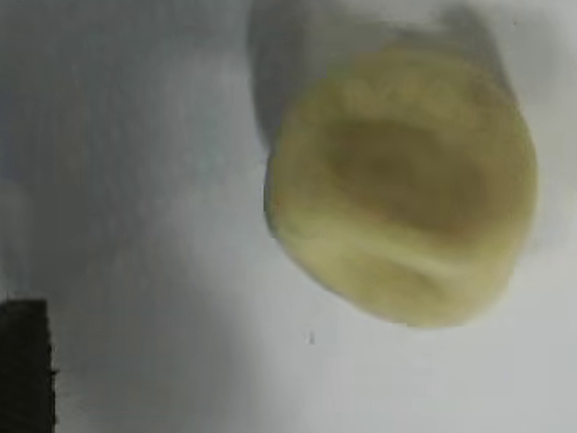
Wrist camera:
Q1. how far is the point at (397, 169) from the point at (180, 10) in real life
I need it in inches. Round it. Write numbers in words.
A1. three inches

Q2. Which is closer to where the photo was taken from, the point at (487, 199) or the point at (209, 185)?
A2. the point at (487, 199)

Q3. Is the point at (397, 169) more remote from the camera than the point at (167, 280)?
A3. no

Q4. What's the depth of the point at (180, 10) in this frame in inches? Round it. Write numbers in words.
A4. nine inches

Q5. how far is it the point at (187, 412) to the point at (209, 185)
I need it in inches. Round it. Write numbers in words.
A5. three inches

